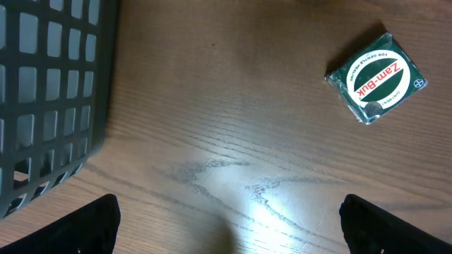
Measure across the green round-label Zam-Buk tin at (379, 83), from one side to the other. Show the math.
Real size ≈ 6.1 cm
Edge pixels: (358, 54), (395, 106)
Size in the image = √((395 − 358)² + (106 − 54)²) = 64 px
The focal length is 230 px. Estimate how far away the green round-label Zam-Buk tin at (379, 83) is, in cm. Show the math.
Depth = focal length × real size / size in the image = 230 × 6.1 / 64 = 21.9 cm
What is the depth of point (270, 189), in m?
0.277
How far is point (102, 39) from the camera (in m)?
0.246
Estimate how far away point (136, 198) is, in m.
0.311
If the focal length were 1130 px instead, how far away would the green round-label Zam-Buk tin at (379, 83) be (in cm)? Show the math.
Depth = focal length × real size / size in the image = 1130 × 6.1 / 64 = 107.7 cm
